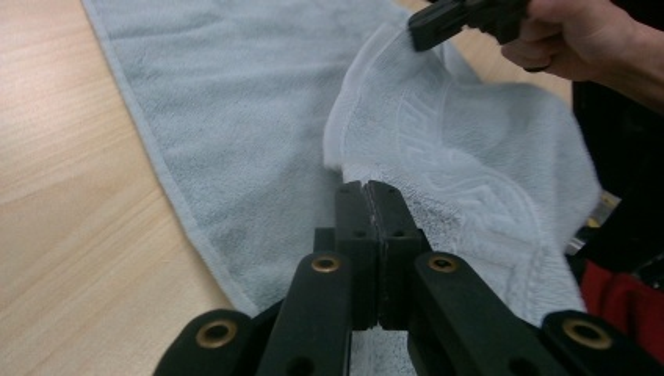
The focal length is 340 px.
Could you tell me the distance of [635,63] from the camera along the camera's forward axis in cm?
26.0

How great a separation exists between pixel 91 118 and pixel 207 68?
0.094m

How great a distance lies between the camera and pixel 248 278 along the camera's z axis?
0.165 m

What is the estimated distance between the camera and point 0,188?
0.163 metres

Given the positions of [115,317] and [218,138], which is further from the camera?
[218,138]

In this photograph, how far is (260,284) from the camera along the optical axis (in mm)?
164

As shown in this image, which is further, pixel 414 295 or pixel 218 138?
pixel 218 138

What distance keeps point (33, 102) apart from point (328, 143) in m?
0.175

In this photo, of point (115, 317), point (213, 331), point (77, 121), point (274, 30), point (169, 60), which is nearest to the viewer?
point (213, 331)

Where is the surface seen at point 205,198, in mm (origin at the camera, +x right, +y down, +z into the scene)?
(-69, 5, 187)

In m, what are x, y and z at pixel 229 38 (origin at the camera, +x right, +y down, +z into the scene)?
(-0.092, -0.134, 0.303)

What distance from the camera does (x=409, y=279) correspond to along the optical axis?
0.076m

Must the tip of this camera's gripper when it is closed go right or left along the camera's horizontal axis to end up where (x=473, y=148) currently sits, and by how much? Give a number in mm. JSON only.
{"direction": "right", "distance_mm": 104}

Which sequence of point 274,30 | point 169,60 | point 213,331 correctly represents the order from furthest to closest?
point 274,30
point 169,60
point 213,331

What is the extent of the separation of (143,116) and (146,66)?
0.185 ft

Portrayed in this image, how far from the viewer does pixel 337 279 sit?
68 millimetres

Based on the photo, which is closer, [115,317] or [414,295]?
[414,295]

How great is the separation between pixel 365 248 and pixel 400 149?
0.574 ft

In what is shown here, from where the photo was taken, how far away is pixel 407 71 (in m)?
0.268

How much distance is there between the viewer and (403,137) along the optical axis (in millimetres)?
253

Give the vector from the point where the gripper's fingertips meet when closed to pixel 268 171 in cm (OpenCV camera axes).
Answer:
(-4.9, -1.8, 9.9)

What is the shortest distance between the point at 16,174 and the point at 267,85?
16.5 centimetres

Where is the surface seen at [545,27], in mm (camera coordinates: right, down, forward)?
(158, -119, 250)

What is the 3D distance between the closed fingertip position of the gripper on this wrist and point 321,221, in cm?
8.9

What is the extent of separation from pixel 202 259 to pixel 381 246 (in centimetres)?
11.7

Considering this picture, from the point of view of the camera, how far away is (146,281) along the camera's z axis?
0.156 meters

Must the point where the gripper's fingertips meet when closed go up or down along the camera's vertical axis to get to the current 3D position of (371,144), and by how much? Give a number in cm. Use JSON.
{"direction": "up", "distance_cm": 3.6}
